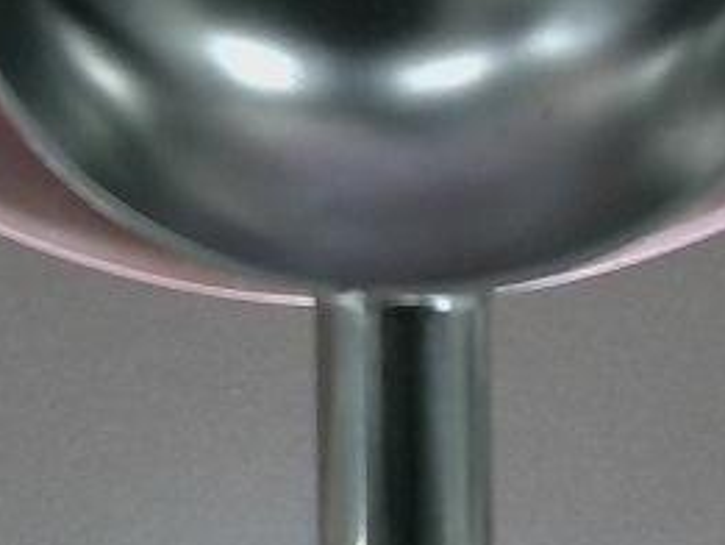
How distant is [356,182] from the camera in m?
0.124

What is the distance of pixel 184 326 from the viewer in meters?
0.257

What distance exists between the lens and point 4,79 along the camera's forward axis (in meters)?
0.129

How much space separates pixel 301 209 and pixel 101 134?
22 millimetres

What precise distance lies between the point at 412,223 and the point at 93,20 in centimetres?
3.8

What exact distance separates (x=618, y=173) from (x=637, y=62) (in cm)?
1.1

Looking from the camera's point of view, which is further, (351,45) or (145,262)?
(145,262)

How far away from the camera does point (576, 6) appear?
0.415 ft

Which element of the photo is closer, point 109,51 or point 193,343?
point 109,51

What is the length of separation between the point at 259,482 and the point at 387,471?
166mm

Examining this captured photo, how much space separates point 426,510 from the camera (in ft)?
0.367

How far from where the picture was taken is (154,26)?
124mm

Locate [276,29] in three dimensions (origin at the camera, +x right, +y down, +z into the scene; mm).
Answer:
(-8, -24, 123)

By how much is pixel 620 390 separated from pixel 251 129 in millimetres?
170

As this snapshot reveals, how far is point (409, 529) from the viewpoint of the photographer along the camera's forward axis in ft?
0.366

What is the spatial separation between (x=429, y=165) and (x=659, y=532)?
190mm

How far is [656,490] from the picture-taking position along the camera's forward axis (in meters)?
0.289

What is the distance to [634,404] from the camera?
0.916 ft

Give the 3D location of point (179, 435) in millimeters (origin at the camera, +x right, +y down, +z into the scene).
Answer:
(-38, 33, 267)

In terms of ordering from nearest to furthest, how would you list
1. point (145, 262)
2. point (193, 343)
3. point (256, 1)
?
1. point (256, 1)
2. point (145, 262)
3. point (193, 343)

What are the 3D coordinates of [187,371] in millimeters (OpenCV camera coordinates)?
(-36, 20, 262)

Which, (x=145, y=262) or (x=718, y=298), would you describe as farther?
(x=718, y=298)

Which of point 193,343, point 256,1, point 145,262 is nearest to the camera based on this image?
point 256,1
